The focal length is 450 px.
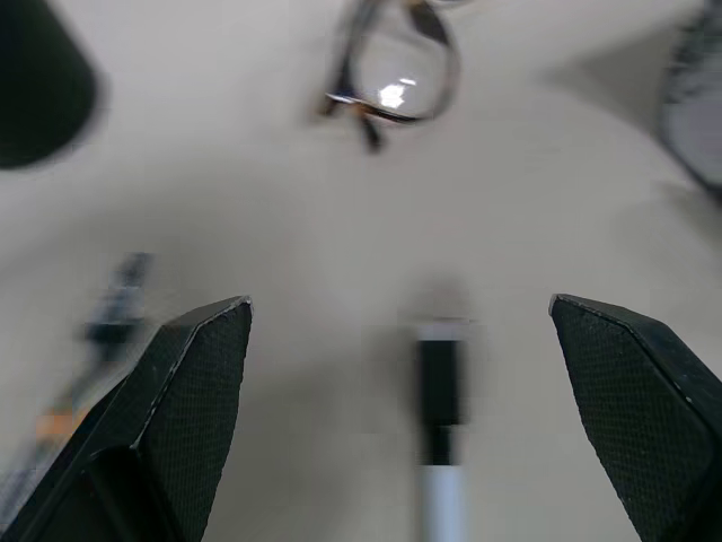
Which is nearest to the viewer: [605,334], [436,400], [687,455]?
[687,455]

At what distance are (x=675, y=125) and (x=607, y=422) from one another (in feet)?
0.42

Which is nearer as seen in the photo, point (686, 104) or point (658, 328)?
point (658, 328)

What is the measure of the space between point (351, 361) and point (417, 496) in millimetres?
40

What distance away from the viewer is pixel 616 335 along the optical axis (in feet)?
0.25

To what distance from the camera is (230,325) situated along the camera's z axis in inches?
3.49

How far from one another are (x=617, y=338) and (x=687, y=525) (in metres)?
0.03

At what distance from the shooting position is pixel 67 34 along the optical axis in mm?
165

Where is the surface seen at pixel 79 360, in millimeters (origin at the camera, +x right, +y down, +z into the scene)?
(-87, 26, 136)

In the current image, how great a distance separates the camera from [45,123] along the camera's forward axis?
6.57 inches

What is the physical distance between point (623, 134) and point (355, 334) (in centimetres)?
12.2

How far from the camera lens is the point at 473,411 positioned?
0.12 m

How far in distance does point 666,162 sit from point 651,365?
122 millimetres

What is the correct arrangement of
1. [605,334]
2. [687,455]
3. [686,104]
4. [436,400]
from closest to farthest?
1. [687,455]
2. [605,334]
3. [436,400]
4. [686,104]

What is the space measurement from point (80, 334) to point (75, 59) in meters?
0.11

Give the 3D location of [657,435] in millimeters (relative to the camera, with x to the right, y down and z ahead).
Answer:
(44, 24, 66)

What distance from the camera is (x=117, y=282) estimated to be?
145mm

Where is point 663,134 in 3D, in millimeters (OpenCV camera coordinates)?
(110, -51, 160)

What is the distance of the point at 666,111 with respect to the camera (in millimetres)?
158

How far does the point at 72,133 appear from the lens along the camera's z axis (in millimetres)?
176

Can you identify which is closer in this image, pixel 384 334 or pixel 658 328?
pixel 658 328

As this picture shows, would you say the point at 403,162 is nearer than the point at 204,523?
No

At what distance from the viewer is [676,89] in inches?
6.04
